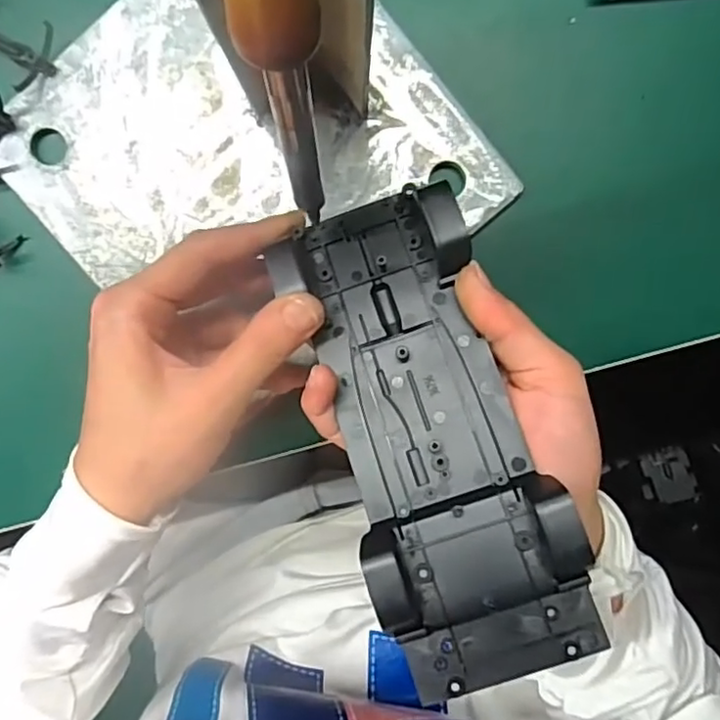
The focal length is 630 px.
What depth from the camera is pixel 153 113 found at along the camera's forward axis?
31.0 centimetres

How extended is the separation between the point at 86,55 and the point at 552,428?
280 mm

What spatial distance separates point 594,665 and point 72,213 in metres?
0.333

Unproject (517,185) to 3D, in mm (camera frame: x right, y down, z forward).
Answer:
(77, -86, 311)

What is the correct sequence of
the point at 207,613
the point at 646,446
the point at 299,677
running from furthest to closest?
1. the point at 646,446
2. the point at 207,613
3. the point at 299,677

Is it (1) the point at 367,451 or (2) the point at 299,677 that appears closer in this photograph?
(1) the point at 367,451

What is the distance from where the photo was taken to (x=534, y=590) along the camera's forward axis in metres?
0.230

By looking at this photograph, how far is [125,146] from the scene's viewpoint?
0.313 m

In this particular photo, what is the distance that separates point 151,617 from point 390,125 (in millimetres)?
409

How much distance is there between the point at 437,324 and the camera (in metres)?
0.260

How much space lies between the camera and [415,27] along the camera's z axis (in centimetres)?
31.0

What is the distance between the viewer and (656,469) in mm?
960

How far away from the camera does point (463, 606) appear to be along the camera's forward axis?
0.765 feet

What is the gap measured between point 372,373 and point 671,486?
2.808 feet

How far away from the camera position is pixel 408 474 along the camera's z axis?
24.9cm

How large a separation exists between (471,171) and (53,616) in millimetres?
280

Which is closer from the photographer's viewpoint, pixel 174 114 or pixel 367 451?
pixel 367 451

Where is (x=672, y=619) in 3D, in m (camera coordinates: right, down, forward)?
(0.149, 0.124, 0.300)

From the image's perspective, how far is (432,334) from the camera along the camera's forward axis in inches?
10.20

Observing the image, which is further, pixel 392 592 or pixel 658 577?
pixel 658 577

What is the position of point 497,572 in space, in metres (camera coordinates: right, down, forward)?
(0.051, 0.079, 0.235)

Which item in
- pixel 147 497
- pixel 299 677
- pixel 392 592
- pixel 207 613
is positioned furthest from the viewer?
pixel 207 613
